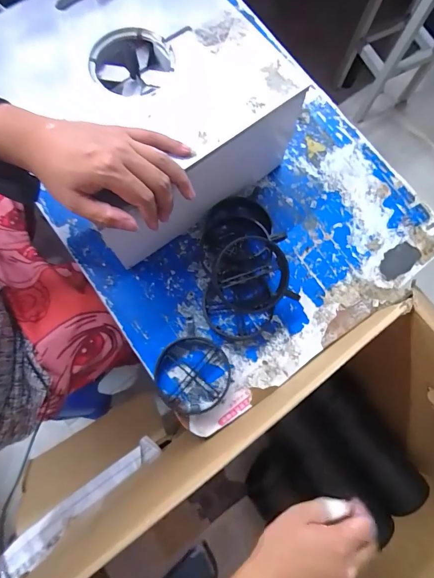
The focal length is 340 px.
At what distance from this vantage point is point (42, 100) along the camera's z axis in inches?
15.44

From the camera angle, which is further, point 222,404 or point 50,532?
point 50,532

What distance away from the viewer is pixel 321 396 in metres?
0.707

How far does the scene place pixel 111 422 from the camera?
94.1 cm

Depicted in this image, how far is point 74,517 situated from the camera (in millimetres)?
662

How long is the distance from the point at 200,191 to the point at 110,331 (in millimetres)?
255

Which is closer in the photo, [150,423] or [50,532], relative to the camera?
[50,532]

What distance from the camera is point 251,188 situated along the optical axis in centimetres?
54.2

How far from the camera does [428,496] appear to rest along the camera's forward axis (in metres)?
0.664

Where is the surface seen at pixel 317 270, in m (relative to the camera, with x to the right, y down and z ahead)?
(0.152, -0.028, 0.518)

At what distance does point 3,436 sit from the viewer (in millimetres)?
490

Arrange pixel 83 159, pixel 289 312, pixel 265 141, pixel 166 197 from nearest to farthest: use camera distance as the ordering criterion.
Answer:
pixel 83 159 → pixel 166 197 → pixel 265 141 → pixel 289 312

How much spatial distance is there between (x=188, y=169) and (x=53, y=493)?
0.828m

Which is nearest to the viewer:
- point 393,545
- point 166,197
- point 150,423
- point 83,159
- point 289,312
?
point 83,159

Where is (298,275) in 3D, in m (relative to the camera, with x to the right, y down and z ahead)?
(0.122, -0.020, 0.512)

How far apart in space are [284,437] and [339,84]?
143.9cm

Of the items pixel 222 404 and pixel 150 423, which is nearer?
pixel 222 404

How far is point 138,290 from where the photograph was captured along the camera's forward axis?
0.498 metres

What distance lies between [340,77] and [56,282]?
1449mm

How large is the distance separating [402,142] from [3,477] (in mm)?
1953

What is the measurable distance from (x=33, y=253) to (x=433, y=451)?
863mm

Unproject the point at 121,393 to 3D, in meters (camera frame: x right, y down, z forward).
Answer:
(-0.317, 0.351, 1.139)

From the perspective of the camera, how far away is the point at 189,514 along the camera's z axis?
687 mm
